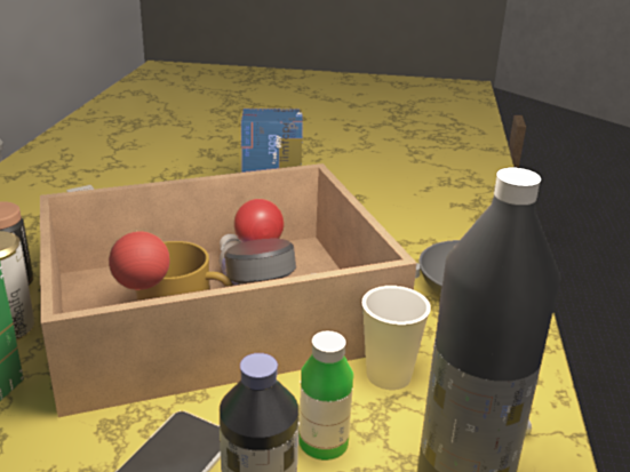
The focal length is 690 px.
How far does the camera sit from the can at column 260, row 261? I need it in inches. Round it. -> 31 in.
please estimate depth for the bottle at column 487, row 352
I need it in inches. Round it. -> 21 in.
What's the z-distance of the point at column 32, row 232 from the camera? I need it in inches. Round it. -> 42 in.
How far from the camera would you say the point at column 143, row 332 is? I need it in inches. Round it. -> 28 in.
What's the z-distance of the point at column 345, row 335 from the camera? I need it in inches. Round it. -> 31 in.
